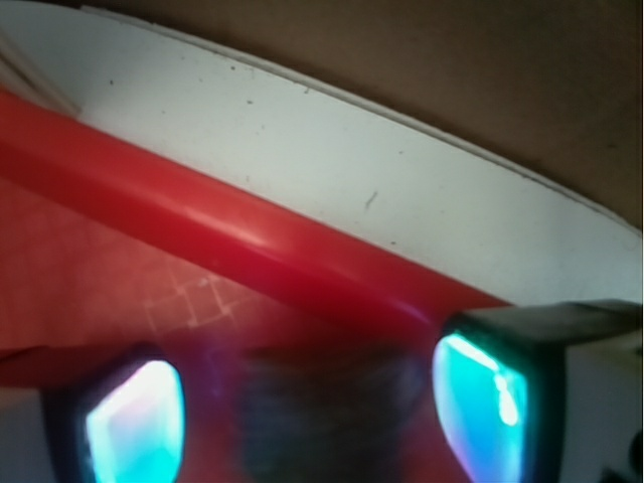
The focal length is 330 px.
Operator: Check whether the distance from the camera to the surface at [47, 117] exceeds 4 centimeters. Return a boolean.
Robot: true
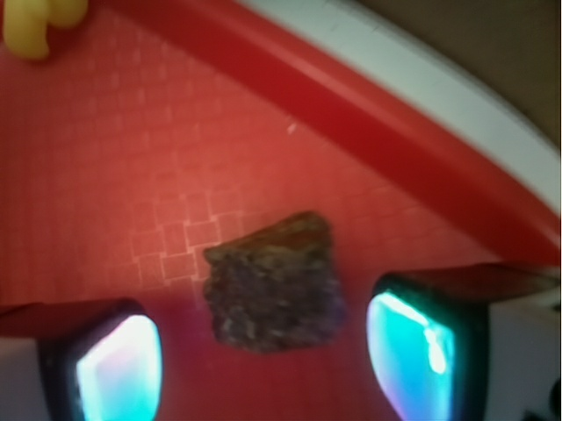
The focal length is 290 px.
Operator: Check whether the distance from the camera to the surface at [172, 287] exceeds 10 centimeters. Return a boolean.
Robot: false
